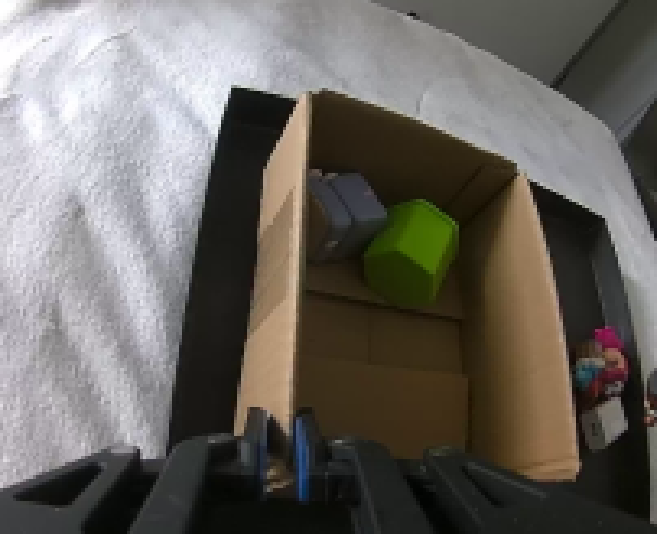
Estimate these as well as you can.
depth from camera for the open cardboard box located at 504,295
26.1 cm
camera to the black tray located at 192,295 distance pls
23.9 cm
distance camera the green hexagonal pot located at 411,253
25.3 cm
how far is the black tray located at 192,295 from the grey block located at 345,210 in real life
9.8 cm
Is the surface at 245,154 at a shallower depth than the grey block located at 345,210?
no
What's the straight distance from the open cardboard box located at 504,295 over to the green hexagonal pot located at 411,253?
6.6 cm
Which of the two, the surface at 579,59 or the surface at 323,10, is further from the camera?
the surface at 579,59
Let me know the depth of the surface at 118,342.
22.3 cm
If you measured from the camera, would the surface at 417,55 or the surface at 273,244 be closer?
the surface at 273,244
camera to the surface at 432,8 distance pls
137.7 cm
